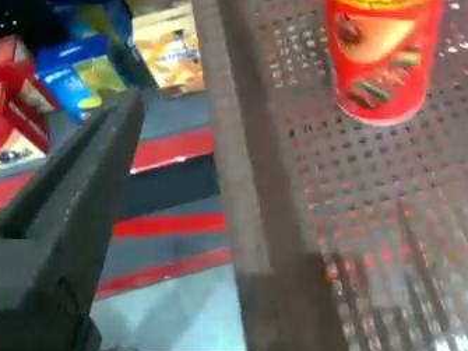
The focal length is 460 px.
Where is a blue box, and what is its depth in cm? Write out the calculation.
Pixel: (78, 73)
Endpoints: (52, 93), (113, 46)
Size in pixels = √((113 − 52)² + (93 − 46)²) = 77 px
Actual size ≈ 10.6 cm
Distance = focal length × actual size ÷ size in pixels = 460 × 10.6 ÷ 77 = 63.3 cm
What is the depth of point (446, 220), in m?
0.281
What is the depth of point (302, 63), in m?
0.357
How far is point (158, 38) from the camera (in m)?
0.605
